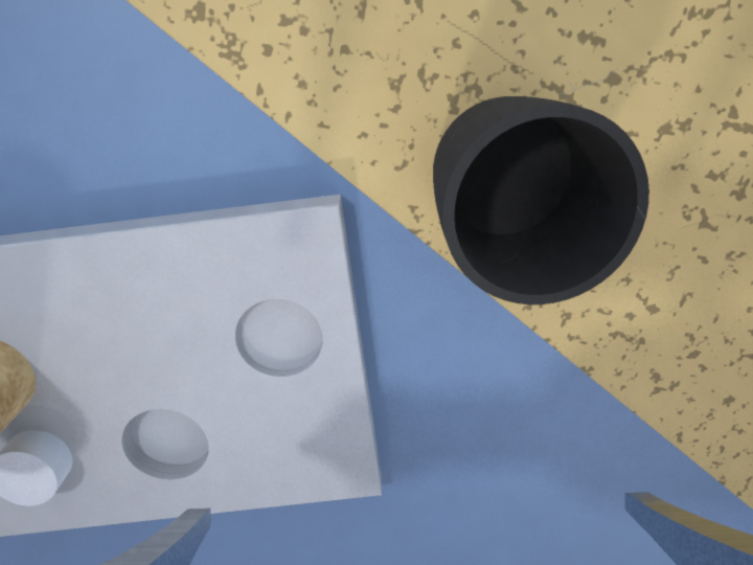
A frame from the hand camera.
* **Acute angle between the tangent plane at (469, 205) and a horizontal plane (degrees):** 0
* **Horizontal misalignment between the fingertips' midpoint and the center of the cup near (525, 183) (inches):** 2.9
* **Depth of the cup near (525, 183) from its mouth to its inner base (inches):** 1.6
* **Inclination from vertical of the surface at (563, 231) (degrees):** 4
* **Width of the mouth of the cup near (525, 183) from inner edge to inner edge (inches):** 1.7
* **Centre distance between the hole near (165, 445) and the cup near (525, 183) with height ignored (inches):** 5.6
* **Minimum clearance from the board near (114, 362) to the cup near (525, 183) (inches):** 1.1
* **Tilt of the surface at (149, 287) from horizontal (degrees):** 0
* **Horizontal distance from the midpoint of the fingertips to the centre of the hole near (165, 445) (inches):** 3.3
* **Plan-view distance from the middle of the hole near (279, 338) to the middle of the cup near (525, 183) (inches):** 3.4
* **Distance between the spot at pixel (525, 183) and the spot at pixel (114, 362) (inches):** 5.5
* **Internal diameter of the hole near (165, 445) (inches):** 1.1
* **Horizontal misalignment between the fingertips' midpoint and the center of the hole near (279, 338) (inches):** 1.7
